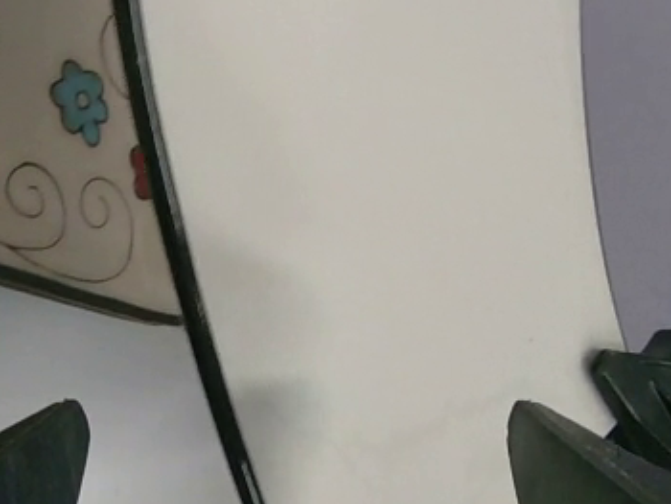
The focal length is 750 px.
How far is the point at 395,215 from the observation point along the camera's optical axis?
195mm

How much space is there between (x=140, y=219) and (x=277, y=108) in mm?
241

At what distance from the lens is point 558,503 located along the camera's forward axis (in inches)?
4.73

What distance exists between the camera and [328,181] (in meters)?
0.175

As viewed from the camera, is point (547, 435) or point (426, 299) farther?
point (426, 299)

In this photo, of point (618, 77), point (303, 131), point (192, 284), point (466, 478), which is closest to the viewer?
point (192, 284)

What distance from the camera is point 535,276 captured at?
25.8 cm

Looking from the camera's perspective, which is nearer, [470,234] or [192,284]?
[192,284]

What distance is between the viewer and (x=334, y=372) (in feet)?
0.561

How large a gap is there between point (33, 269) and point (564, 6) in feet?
0.759

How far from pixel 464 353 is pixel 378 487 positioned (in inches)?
2.11

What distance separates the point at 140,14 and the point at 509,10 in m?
0.148

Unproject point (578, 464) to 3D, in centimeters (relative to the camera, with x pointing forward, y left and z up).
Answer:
(11.2, -3.7, -3.2)

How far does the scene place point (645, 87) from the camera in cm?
74.0

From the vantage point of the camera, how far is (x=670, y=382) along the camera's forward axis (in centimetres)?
32.4

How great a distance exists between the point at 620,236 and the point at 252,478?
25.62 inches

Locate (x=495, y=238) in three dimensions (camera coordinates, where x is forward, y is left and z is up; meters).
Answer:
(0.237, -0.049, 0.004)

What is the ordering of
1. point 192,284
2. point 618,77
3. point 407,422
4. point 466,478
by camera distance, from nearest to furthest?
point 192,284, point 407,422, point 466,478, point 618,77

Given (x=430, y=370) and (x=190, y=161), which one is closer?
(x=190, y=161)

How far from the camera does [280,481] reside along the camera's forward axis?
6.12 inches

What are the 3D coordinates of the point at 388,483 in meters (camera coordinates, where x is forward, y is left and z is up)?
(0.185, -0.013, -0.058)

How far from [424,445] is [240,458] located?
0.221 ft

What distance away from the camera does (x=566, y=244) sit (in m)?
0.279
